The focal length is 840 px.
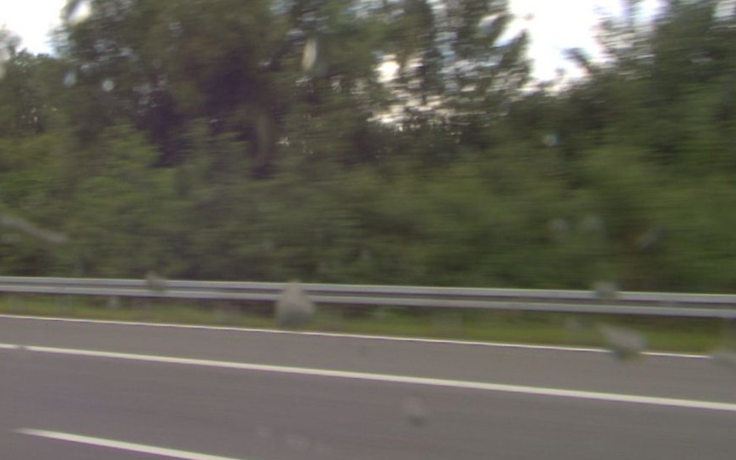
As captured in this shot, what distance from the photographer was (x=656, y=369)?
10.7 meters

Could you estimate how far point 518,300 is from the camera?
13.7m

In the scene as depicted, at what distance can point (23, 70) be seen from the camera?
25.7m

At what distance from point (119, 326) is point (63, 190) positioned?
9504 millimetres

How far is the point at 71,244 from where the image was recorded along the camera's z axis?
19.2 meters

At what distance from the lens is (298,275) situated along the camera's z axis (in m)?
17.1

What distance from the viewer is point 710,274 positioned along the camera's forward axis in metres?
15.1

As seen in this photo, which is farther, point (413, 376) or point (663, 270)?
point (663, 270)

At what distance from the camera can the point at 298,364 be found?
10150 millimetres

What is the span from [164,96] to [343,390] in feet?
76.5

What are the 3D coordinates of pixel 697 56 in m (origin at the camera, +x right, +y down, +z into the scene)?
(9.67, -5.04, 28.03)

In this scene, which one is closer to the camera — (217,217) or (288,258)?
(288,258)

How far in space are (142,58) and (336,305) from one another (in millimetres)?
17355

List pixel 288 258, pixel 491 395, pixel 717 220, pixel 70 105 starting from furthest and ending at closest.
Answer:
pixel 70 105 → pixel 288 258 → pixel 717 220 → pixel 491 395

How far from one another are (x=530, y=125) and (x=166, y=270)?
56.5ft

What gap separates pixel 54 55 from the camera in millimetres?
29345

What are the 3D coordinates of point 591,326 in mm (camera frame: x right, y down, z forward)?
(3875, 1668, 16157)

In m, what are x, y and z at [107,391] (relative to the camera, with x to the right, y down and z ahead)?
(-2.57, 1.55, 8.00)

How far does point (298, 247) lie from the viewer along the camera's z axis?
17.1m

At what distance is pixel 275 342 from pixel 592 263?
6.16 metres

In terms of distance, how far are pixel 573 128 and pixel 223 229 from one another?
1515 cm

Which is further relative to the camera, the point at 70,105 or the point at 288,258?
the point at 70,105

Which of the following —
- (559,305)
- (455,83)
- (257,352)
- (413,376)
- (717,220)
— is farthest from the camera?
(455,83)
